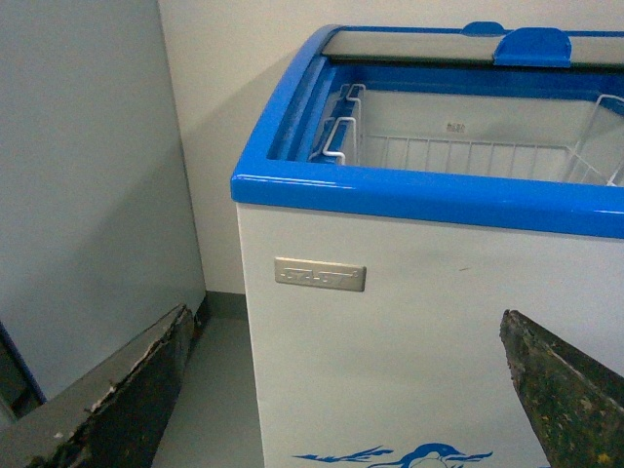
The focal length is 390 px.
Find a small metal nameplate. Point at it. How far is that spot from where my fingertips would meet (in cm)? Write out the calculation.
Where the fingertips would meet: at (345, 321), depth ~ 10.2 cm
Small metal nameplate: at (343, 277), depth ~ 30.9 cm
Forward = object depth - fingertip depth = 30.9 - 10.2 = 20.7 cm
Right of the fingertips ~ 1.6 cm
Down from the fingertips ~ 0.8 cm
Distance = sqrt(forward**2 + right**2 + down**2) = sqrt(20.7**2 + 1.6**2 + 0.8**2) = 20.8 cm
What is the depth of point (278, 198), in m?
0.282
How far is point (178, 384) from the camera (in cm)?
9.3
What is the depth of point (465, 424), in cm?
37.4
